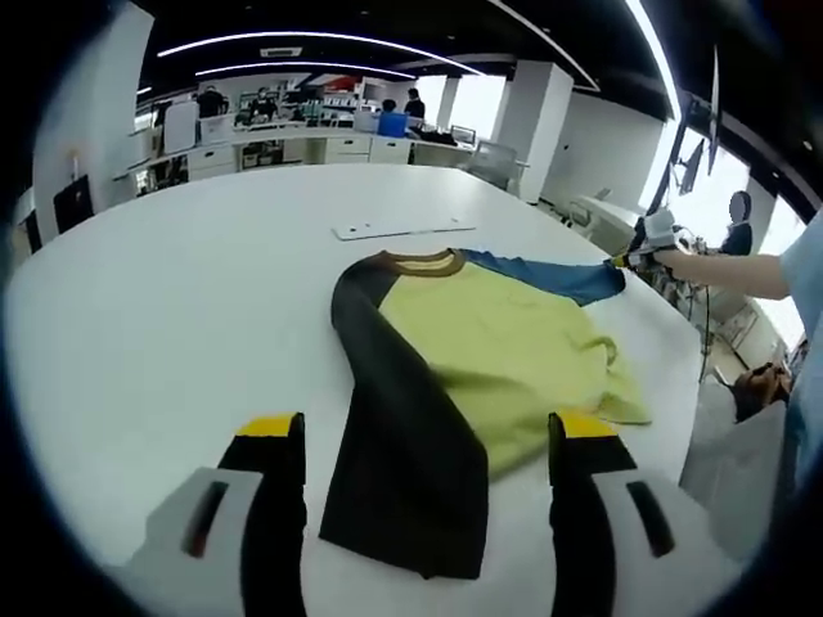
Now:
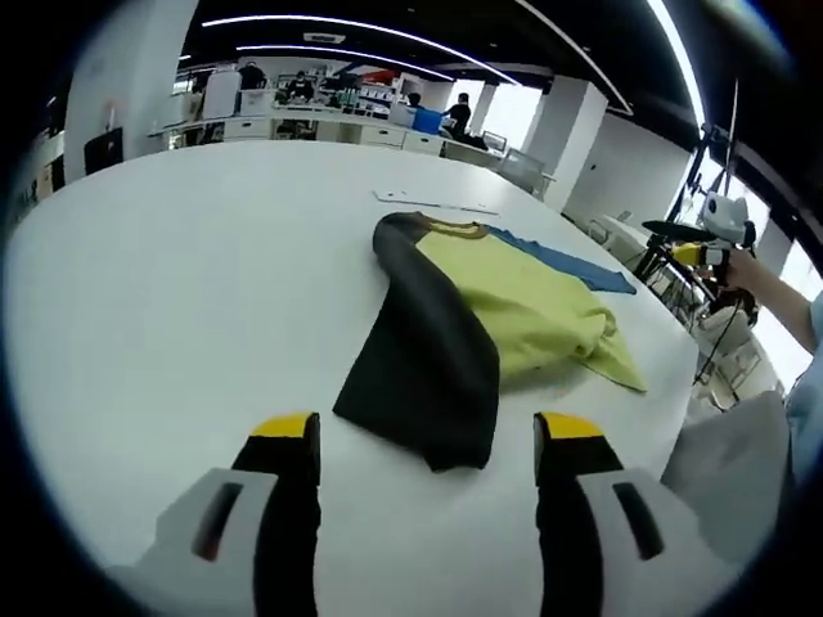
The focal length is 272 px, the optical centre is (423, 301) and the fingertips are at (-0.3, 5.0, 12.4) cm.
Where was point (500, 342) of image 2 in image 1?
[486, 434]
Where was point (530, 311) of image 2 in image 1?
[519, 387]
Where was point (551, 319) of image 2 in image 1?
[542, 393]
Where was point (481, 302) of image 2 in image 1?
[461, 382]
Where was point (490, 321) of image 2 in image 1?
[472, 407]
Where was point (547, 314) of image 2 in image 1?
[537, 385]
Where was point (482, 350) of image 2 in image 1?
[466, 443]
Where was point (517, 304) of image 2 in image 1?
[503, 378]
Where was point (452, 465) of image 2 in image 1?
[445, 574]
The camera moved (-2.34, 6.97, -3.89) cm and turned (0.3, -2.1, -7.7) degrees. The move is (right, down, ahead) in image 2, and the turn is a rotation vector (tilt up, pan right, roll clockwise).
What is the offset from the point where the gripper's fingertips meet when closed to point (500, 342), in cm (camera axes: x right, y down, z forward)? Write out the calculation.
Same point in image 1: (486, 434)
Lens distortion: too large to triangulate
Depth: about 21.8 cm
Right of the camera: about 6.4 cm
Down from the camera: about 3.4 cm
From the fingertips = (right, down, depth) - fingertips = (6.4, 3.4, 21.8) - (-0.3, 5.0, 12.4) = (6.7, -1.6, 9.4) cm
Would the fingertips close on that exact spot? no
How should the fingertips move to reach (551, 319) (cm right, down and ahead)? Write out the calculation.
Same point in image 1: (542, 393)
Lens distortion: too large to triangulate
Depth: about 22.3 cm
Right of the camera: about 11.3 cm
Down from the camera: about 1.6 cm
From the fingertips = (right, down, depth) - fingertips = (11.3, 1.6, 22.3) - (-0.3, 5.0, 12.4) = (11.6, -3.4, 9.9) cm
Would the fingertips close on that exact spot? no
